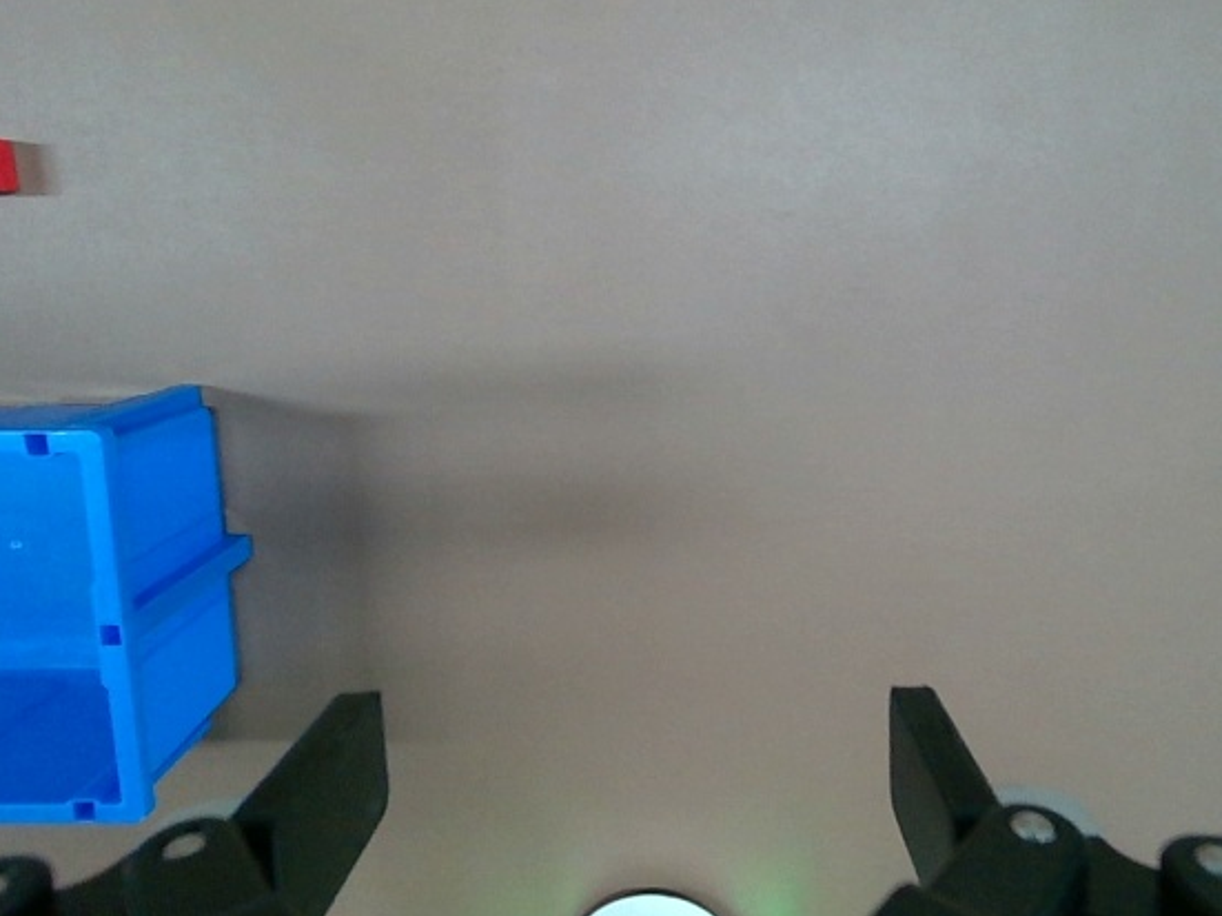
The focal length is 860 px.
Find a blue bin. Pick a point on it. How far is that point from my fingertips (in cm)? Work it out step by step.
Where the fingertips would meet: pixel (638, 702), depth: about 16.4 cm
Blue bin: pixel (109, 557), depth: about 48.6 cm
Forward = object depth - fingertip depth = 48.6 - 16.4 = 32.2 cm
Right of the fingertips: about -32.4 cm
Down from the fingertips: about 3.6 cm
Distance = sqrt(forward^2 + right^2 + down^2) = sqrt(32.2^2 + (-32.4)^2 + 3.6^2) = 45.8 cm
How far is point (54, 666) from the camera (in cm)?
65.0
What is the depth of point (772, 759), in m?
0.679
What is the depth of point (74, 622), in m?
0.645
